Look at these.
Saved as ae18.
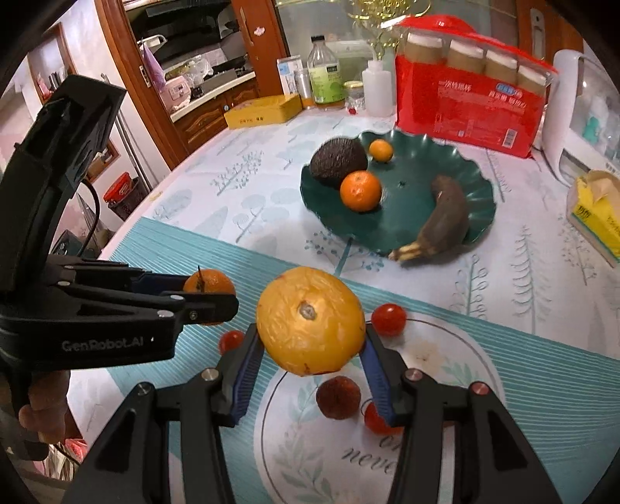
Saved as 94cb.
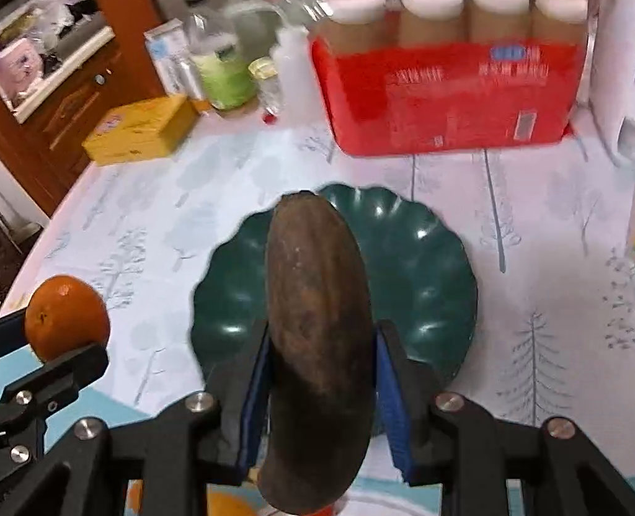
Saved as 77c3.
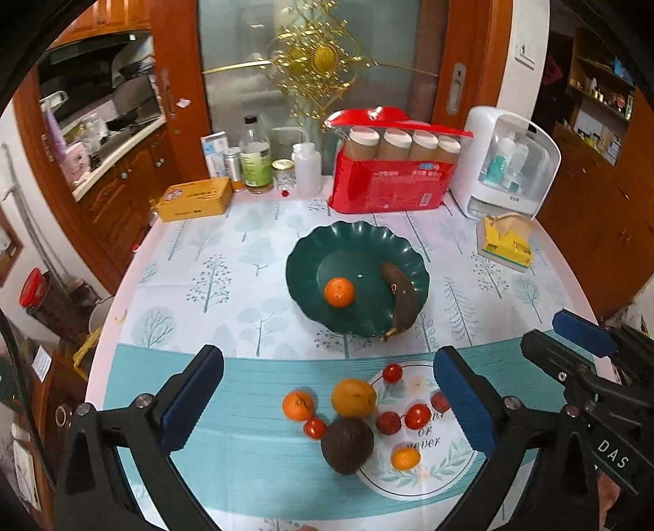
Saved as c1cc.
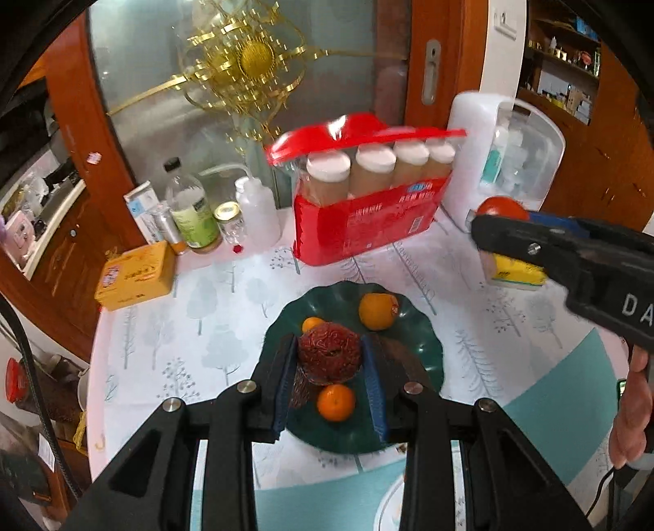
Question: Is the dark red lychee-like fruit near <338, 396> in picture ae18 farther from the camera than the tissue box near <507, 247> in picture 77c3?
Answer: No.

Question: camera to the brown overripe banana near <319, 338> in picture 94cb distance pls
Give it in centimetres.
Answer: 10.6 cm.

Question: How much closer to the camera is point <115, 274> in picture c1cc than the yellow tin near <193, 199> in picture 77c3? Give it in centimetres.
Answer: 13.2 cm.

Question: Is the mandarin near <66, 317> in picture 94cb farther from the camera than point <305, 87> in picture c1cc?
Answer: No.

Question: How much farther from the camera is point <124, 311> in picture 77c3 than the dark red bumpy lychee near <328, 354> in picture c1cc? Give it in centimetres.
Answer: 26.3 cm.

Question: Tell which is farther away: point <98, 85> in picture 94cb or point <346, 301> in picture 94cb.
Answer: Point <98, 85> in picture 94cb.

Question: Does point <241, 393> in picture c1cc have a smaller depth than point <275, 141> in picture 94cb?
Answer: Yes.

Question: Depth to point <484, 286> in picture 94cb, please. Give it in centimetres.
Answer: 30.5 cm.

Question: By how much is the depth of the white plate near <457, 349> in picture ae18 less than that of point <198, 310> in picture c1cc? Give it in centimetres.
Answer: 22.4 cm.

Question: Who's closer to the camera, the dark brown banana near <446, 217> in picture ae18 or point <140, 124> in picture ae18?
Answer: The dark brown banana near <446, 217> in picture ae18.

